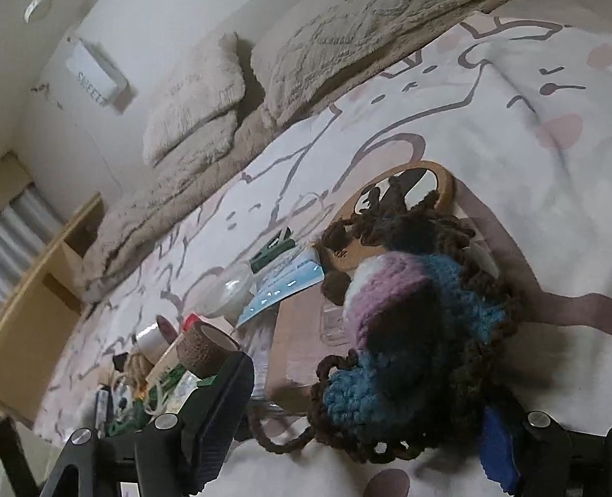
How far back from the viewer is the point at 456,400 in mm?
72

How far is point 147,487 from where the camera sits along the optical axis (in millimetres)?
47

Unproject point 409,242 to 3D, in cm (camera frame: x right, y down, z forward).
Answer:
(3.8, -0.2, 11.4)

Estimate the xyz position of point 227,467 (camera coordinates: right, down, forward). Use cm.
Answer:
(-4.4, 11.0, 13.3)

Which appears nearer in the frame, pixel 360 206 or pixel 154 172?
pixel 360 206

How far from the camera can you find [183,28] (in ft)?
2.87

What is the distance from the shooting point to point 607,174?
92 millimetres

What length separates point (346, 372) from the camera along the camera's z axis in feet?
0.28

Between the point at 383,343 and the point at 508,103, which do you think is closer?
the point at 383,343

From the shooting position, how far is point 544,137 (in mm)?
133

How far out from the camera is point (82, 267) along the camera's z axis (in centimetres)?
101.4

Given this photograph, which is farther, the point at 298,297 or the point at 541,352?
the point at 298,297

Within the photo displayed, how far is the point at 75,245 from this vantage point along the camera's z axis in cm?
115.2

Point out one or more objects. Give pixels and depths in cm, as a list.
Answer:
- crocheted toy (402, 346): 7.8 cm

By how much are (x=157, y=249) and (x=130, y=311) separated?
21.1 cm

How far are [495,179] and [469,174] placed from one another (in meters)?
0.02

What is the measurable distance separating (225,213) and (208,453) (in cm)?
45.7

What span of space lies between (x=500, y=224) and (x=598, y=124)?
95 millimetres
